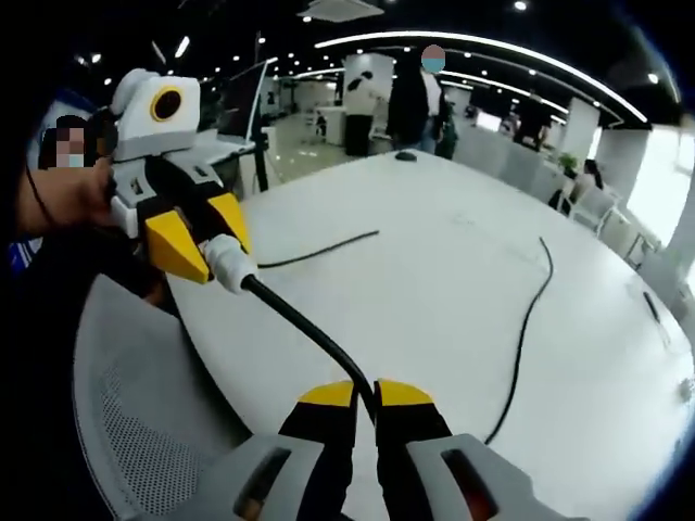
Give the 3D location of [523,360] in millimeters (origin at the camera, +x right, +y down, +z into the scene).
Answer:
(247, 137, 256)

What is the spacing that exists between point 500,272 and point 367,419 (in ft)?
1.20

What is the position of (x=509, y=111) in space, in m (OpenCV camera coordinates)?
(2.110, -2.188, 2.084)

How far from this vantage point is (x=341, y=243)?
1.432 ft

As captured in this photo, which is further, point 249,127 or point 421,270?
point 249,127

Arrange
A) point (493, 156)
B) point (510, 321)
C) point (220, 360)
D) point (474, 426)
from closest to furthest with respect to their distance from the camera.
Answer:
point (474, 426), point (220, 360), point (510, 321), point (493, 156)

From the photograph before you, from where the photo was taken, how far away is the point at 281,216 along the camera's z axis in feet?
1.66

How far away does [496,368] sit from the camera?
0.25 metres

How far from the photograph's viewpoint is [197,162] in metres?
0.14

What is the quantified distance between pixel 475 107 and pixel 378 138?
5.361 feet

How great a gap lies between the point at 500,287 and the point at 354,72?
5.62 metres

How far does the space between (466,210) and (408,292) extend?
15.37 inches

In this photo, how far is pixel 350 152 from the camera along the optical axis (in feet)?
10.87

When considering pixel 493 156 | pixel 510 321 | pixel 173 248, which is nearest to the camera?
pixel 173 248

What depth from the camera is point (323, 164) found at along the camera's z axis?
9.844 ft

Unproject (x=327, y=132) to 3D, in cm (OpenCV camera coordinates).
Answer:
(-55.2, -249.5, 366.5)

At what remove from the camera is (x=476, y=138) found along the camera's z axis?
90.3 cm

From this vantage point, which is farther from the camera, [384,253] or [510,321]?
[384,253]

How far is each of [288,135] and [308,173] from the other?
2.32 meters

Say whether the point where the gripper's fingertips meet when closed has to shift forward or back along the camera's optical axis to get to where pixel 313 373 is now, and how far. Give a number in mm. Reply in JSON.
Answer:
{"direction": "forward", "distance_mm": 124}

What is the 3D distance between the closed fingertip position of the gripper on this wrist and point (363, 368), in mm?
146

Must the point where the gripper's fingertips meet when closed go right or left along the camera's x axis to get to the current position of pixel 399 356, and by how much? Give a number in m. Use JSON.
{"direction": "right", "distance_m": 0.048}

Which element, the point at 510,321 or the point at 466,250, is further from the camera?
the point at 466,250

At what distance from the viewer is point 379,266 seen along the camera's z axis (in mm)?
395

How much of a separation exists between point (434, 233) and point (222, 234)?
448mm

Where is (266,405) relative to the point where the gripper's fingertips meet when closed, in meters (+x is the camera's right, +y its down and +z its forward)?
(-0.108, 0.094, 0.088)

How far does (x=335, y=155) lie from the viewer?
10.961ft
